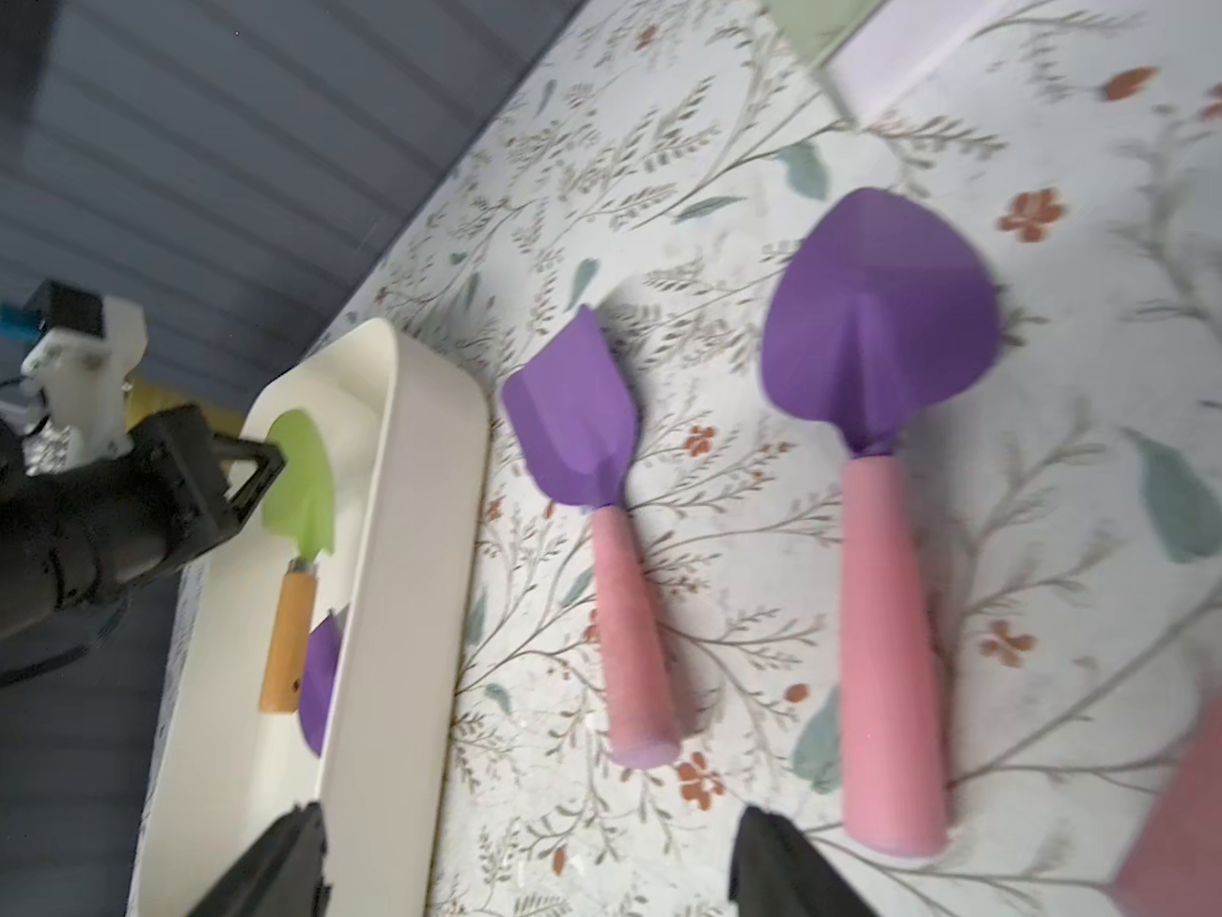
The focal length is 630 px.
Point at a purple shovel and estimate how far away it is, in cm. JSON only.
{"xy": [567, 397], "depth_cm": 32.5}
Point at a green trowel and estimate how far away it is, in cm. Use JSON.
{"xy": [297, 503], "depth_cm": 40.2}
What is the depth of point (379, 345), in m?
0.400
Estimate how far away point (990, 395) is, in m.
0.195
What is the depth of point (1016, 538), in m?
0.181
